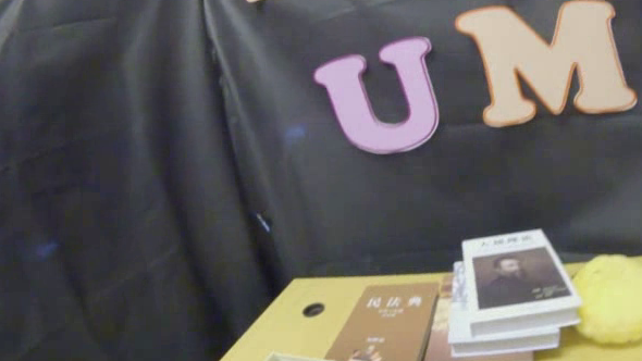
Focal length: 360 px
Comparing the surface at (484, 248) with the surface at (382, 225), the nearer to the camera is the surface at (484, 248).
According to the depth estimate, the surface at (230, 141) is 108 centimeters from the camera.
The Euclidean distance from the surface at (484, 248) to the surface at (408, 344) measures 27 centimeters.
